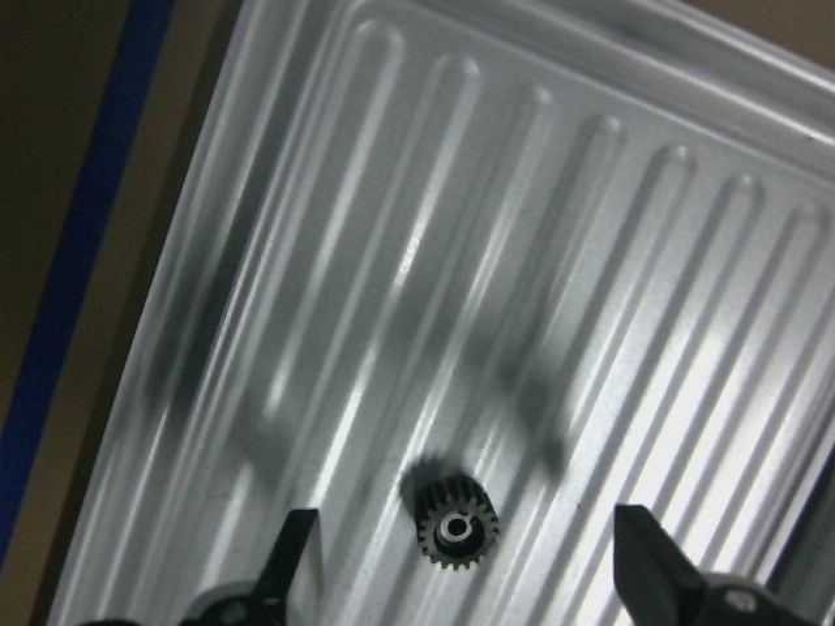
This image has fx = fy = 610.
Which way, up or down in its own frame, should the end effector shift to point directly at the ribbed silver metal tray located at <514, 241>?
up
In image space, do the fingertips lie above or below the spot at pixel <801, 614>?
above
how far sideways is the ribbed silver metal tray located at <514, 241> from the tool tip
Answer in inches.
right: 0.5 inches
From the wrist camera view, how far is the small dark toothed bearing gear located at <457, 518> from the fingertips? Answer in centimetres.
0.4 centimetres
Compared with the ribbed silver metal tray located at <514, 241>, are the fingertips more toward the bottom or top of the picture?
bottom
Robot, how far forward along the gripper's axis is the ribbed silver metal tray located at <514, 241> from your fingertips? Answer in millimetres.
6 millimetres
